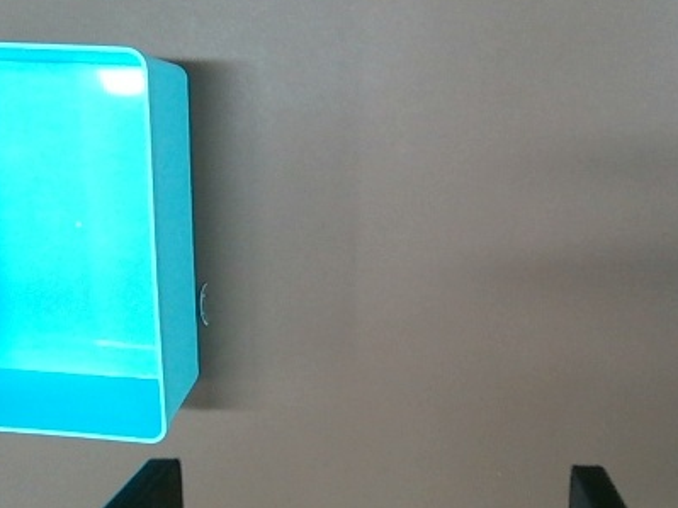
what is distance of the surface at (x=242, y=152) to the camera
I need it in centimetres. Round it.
~61cm.
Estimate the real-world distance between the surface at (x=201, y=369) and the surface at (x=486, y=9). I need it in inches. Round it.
~17in.
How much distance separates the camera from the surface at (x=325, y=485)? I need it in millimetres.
~674mm.
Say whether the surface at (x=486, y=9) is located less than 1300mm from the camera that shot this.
Yep.
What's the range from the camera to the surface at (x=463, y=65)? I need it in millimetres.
~558mm.
